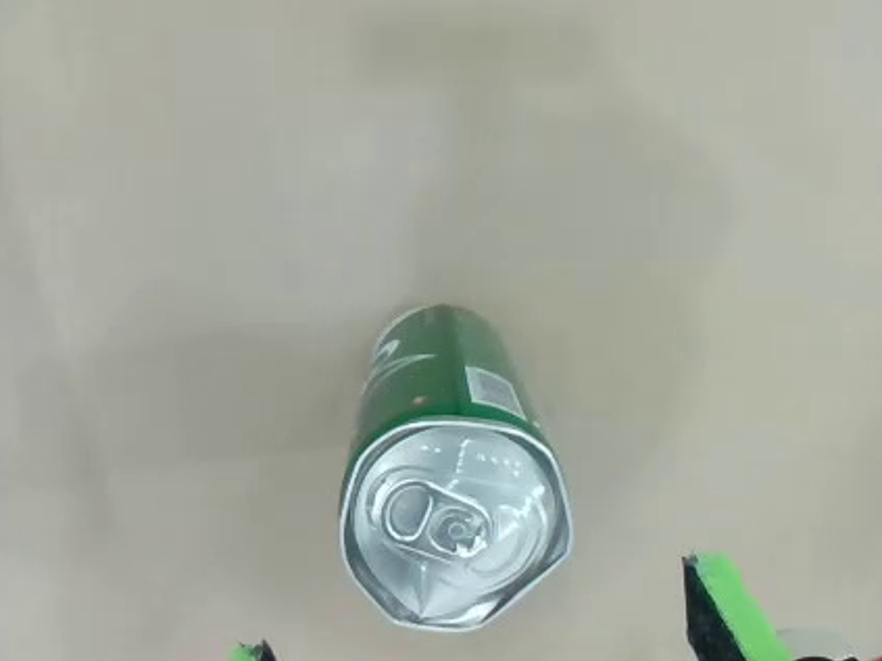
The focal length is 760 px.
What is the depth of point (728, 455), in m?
0.312
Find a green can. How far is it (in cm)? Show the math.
Pixel: (453, 495)
Endpoints: (340, 517), (539, 425)
Apparent size = sqrt((539 - 340)**2 + (517 - 425)**2) = 219 px
Actual size ~ 4.7 cm
Depth = focal length * actual size / apparent size = 760 * 4.7 / 219 = 16.3 cm
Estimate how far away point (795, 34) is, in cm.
25.5
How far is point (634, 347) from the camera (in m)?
0.295
